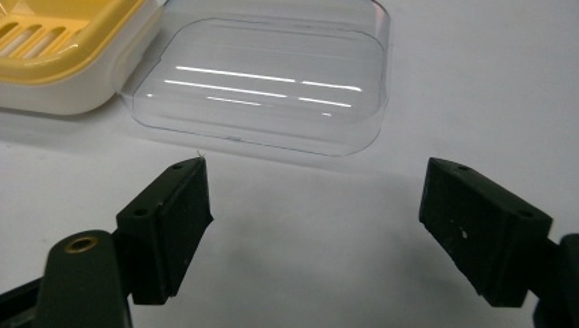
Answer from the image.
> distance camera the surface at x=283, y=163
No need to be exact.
13 centimetres
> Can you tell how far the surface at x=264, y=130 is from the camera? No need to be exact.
14 centimetres
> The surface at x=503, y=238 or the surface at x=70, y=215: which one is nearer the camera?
the surface at x=503, y=238
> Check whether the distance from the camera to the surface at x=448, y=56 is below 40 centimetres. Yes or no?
yes
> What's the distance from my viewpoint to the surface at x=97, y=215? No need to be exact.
12 centimetres
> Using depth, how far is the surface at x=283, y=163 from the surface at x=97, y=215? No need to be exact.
8 centimetres
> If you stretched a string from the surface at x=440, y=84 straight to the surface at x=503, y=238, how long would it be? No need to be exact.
11 centimetres
